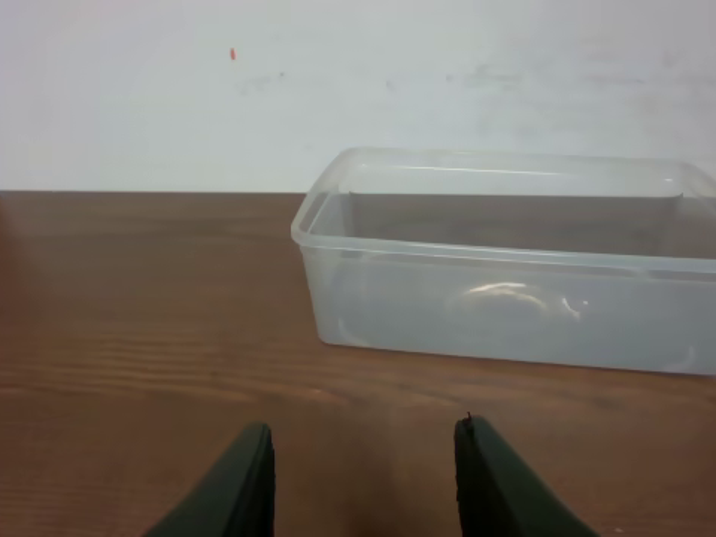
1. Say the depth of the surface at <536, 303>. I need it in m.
approx. 0.306 m
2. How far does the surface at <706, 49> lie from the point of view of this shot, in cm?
approx. 49.2 cm
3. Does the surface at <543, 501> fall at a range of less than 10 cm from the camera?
yes
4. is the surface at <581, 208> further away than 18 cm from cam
yes
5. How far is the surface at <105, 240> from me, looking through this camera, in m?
approx. 0.533 m
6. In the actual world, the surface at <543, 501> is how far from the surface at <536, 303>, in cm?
approx. 26.2 cm
